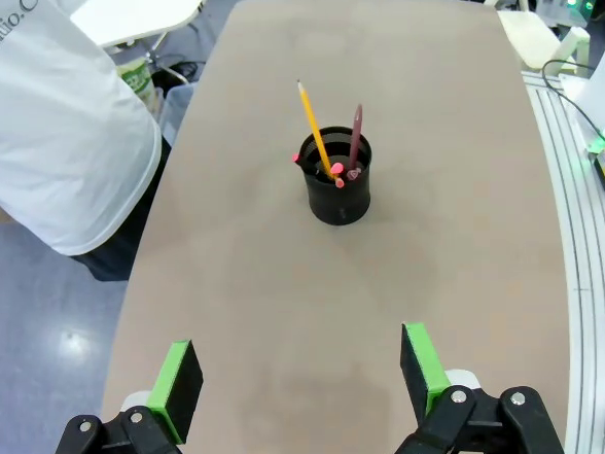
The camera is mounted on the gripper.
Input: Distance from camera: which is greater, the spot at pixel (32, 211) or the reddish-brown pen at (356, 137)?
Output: the spot at pixel (32, 211)
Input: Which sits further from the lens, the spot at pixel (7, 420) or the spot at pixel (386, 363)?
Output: the spot at pixel (7, 420)
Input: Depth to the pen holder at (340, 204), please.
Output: about 43.7 cm
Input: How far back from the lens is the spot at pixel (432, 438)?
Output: about 8.1 cm
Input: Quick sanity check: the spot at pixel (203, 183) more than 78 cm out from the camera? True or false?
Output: false
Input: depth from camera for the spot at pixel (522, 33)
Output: about 89.8 cm
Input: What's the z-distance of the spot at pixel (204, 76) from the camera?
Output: about 66.1 cm
